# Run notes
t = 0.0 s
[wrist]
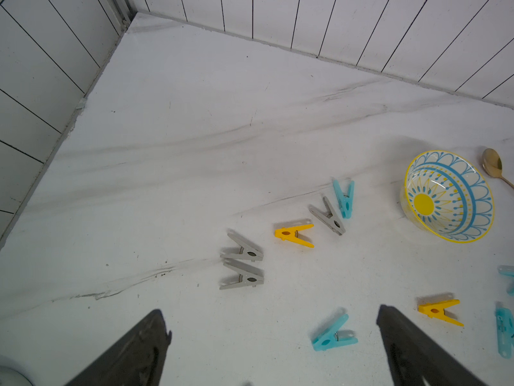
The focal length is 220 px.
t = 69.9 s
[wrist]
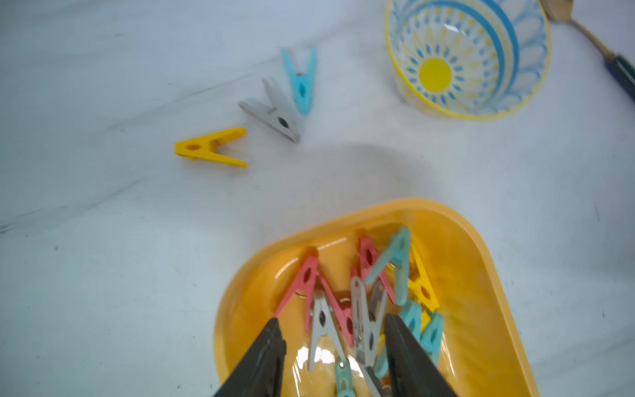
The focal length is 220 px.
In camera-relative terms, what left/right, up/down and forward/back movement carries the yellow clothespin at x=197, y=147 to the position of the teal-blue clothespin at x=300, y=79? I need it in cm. right 8.2 centimetres, then up 5.6 centimetres, then forward 0.9 centimetres
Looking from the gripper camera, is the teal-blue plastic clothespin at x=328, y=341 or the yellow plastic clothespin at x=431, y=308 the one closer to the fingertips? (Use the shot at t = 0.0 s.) the teal-blue plastic clothespin
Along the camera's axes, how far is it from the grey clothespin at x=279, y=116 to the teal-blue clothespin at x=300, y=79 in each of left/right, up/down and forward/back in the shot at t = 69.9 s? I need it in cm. right 1.8 centimetres, then up 3.0 centimetres, then forward 0.2 centimetres
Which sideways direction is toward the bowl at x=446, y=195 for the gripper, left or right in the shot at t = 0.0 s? right
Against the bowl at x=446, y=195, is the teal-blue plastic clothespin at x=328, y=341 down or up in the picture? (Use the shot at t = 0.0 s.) down
